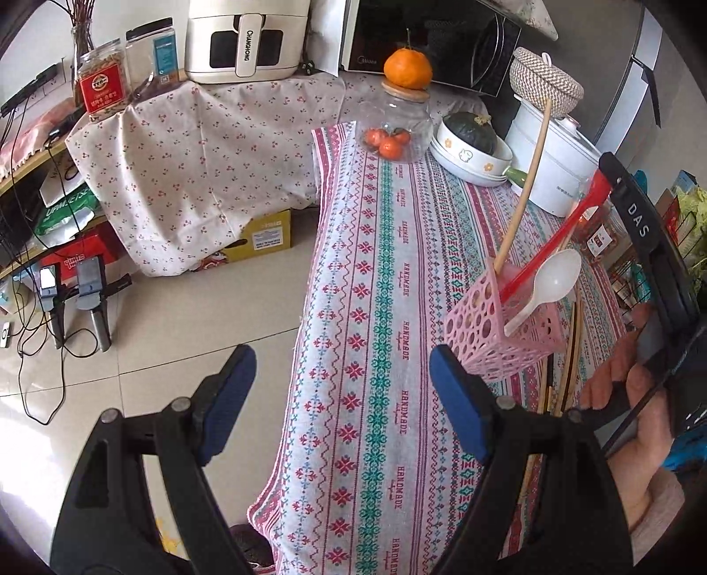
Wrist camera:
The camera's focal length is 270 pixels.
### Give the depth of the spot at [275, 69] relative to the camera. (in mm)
Roughly 380 mm.

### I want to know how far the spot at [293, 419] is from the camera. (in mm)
Depth: 207 mm.

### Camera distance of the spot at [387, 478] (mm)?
About 176 mm.

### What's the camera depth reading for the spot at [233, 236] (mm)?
Looks like 507 mm.

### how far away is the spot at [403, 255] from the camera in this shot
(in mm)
Looks like 307 mm.

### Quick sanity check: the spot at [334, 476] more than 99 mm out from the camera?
Yes.

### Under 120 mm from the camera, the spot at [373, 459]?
No.

